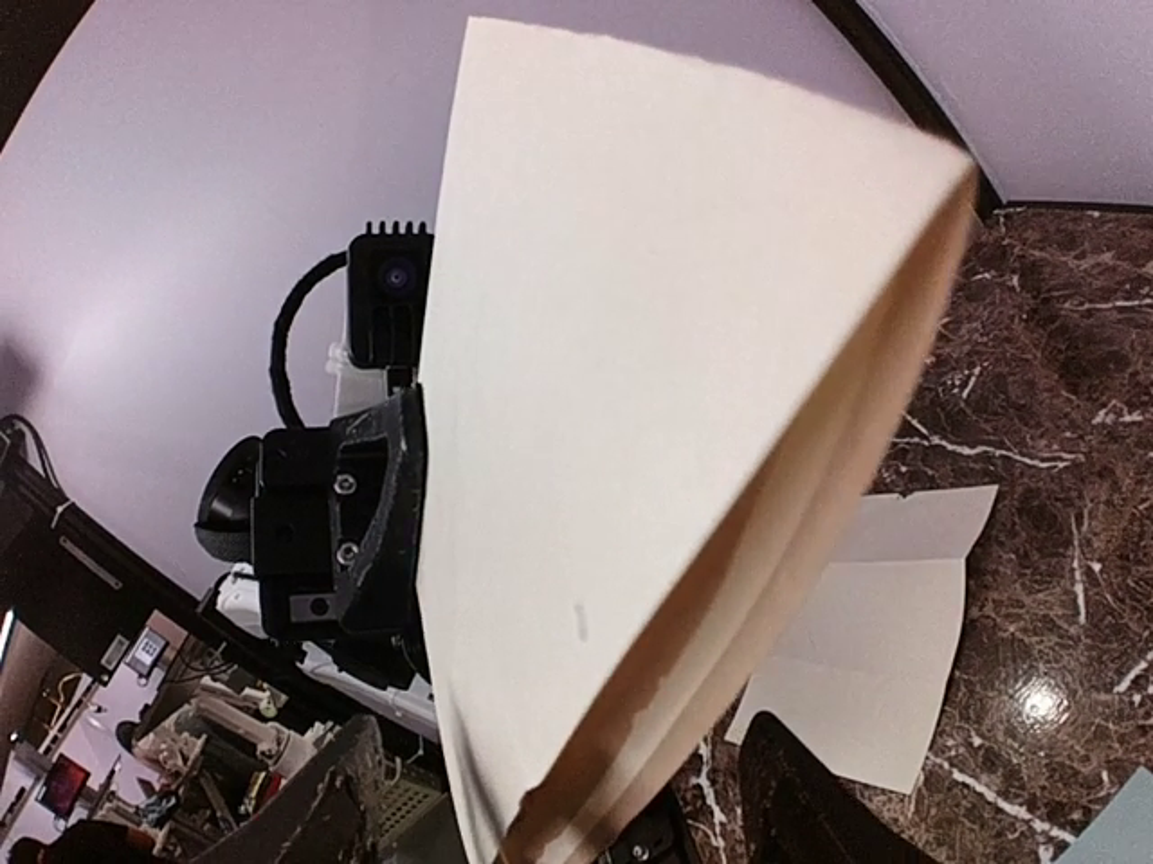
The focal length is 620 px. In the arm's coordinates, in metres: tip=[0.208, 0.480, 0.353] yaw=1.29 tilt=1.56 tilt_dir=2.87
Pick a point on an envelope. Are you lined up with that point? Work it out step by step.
Envelope: pixel (694, 265)
Going straight down, the gripper lands at: (561, 746)
Gap right in the image ≈ 0.064 m
Gap up in the image ≈ -0.018 m (measured in the arm's xy plane; from this camera angle, the point appears above the landing spot)
Image right, in the arm's axes = (cos(yaw), sin(yaw)) = (cos(1.29), sin(1.29)) = (0.277, 0.961)
Image up, in the arm's axes = (-sin(yaw), cos(yaw)) = (-0.961, 0.277)
Move = gap right × image right + gap up × image up = 0.064 × (0.277, 0.961) + (-0.018) × (-0.961, 0.277) = (0.035, 0.057) m
New position = tip + move = (0.208, 0.480) + (0.035, 0.057) = (0.243, 0.537) m
Length of the move = √(0.035² + 0.057²) = 0.067 m
Lined up (within 0.02 m)? 0.067 ≥ 0.02, so no
